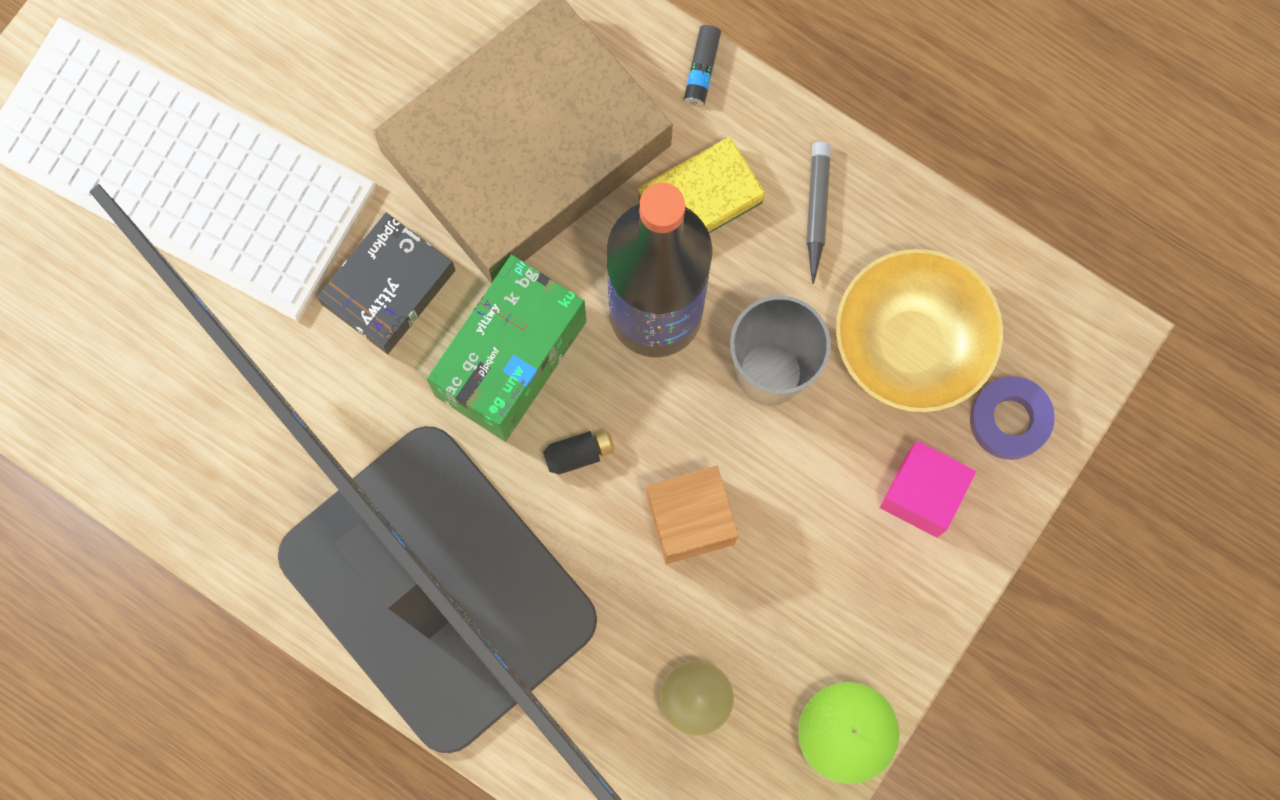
Seen from the camera, the marker at pixel (818, 204) lies at a depth of 160 cm.
The segment joining the marker at pixel (818, 204) and the sponge at pixel (715, 184) has a length of 9 cm.
A string stretched from the box at pixel (524, 136) to the spot at pixel (909, 505) would measure 42 cm.
The camera is separated from the bowl at pixel (919, 330) by 159 cm.
